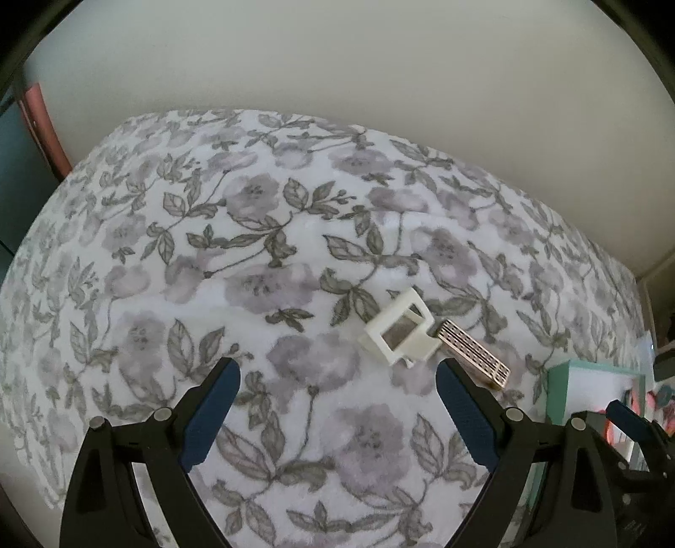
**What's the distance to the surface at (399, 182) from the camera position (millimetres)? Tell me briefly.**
The distance between the lens and the surface at (399, 182) is 281 mm.

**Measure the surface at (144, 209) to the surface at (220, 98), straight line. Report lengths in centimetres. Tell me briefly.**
The Euclidean distance from the surface at (144, 209) to the surface at (220, 98) measures 28.1 cm.

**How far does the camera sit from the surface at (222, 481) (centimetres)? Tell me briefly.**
The z-distance from the camera to the surface at (222, 481) is 14.1 cm.

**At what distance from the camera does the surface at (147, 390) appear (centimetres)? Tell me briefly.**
In camera coordinates, the surface at (147, 390) has a depth of 16.2 cm.

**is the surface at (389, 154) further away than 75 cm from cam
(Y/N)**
N

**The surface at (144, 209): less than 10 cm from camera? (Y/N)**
N

